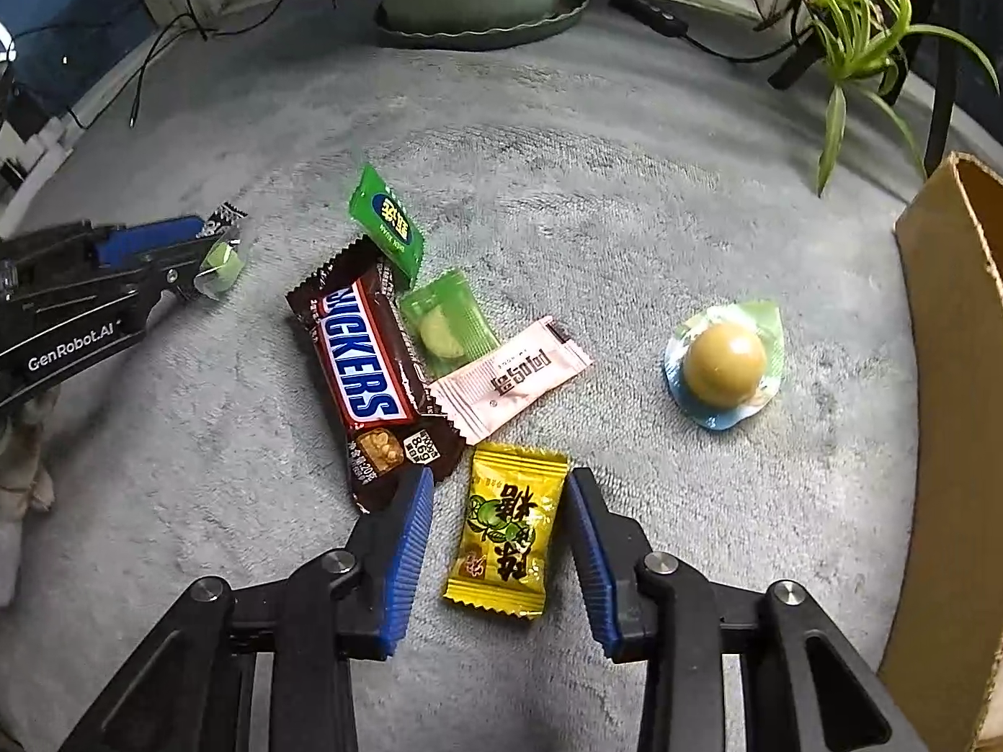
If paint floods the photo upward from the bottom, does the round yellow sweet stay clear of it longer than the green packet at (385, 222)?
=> No
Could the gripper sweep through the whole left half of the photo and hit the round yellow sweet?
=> No
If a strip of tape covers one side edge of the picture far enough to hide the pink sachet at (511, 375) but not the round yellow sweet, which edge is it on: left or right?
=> Left
